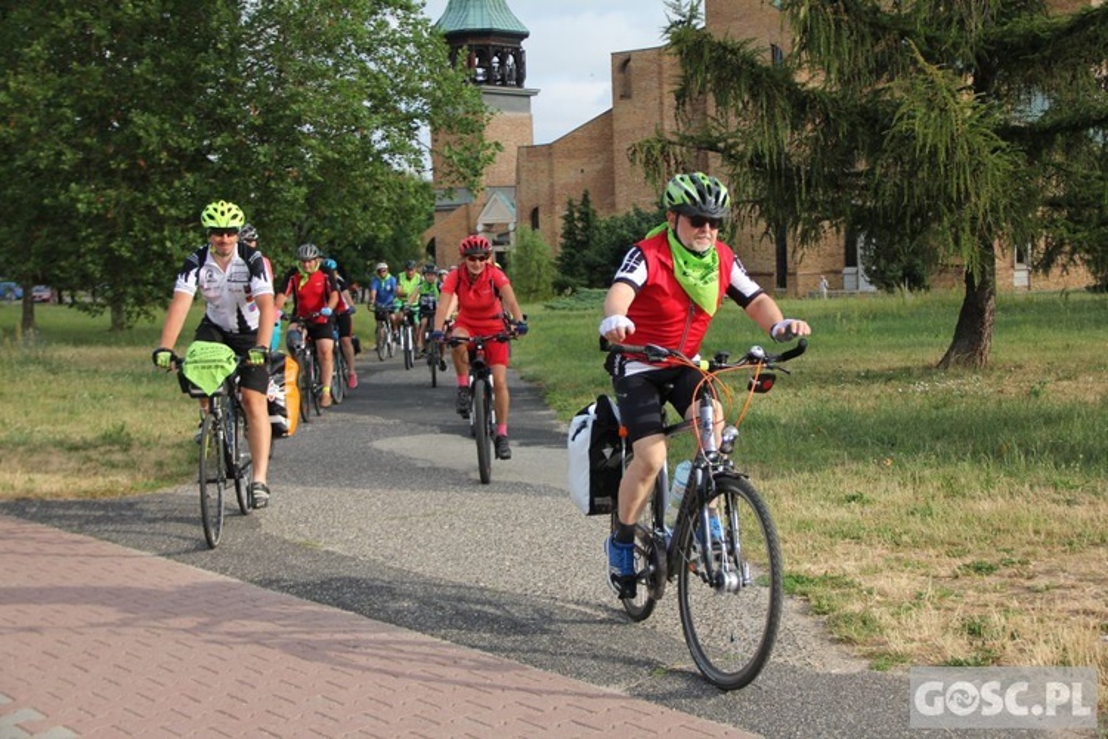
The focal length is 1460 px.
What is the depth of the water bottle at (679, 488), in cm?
580.5
